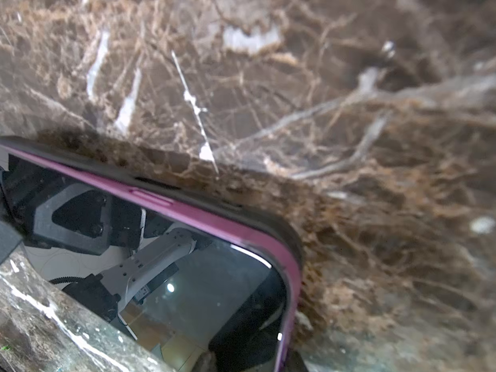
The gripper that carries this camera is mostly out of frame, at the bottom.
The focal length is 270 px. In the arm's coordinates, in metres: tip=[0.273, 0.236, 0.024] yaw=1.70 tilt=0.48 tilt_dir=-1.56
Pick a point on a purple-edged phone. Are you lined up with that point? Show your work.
Purple-edged phone: pixel (183, 265)
Going straight down, the gripper lands at: (246, 364)
Error right in the image ≈ -0.021 m
Error up in the image ≈ 0.034 m
Image right, in the arm's axes = (cos(yaw), sin(yaw)) = (cos(1.70), sin(1.70)) = (-0.129, 0.992)
Image up, in the arm's axes = (-sin(yaw), cos(yaw)) = (-0.992, -0.129)
Move = error right · image right + error up · image up = -0.021 · (-0.129, 0.992) + 0.034 · (-0.992, -0.129) = (-0.031, -0.025) m
Target = tip + move = (0.273, 0.236) + (-0.031, -0.025) = (0.242, 0.211) m
Length of the move = √((-0.031)² + (-0.025)²) = 0.040 m
Lined up (within 0.02 m)? 0.040 ≥ 0.02, so no
